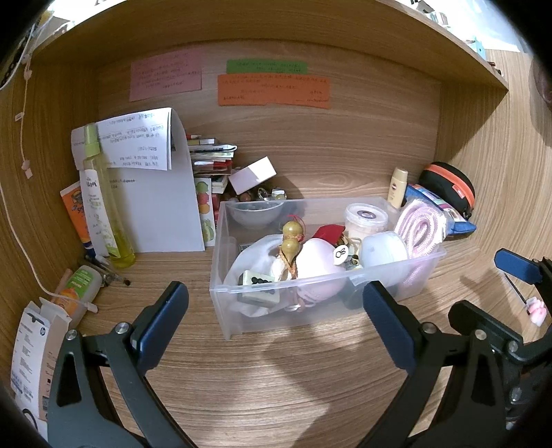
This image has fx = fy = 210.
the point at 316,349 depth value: 178mm
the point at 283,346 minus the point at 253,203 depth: -108mm
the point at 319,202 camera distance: 306mm
